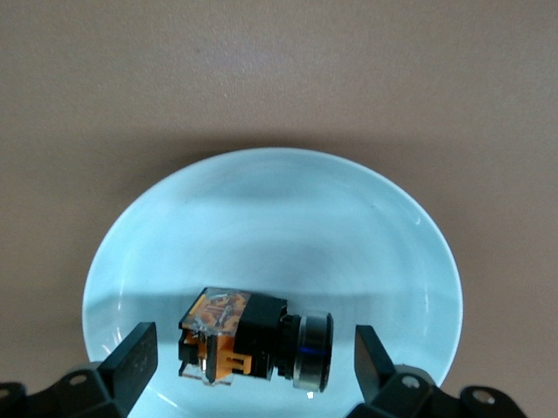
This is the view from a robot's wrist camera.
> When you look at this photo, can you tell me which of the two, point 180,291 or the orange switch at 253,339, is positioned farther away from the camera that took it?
point 180,291
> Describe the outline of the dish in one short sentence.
The dish has a rounded, roughly circular outline.
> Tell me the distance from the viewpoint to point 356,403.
195 millimetres
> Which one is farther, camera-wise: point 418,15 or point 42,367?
point 42,367
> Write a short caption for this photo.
Robot gripper above a switch-like part
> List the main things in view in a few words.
light blue plate, black and orange component, two black gripper fingers, brown surface
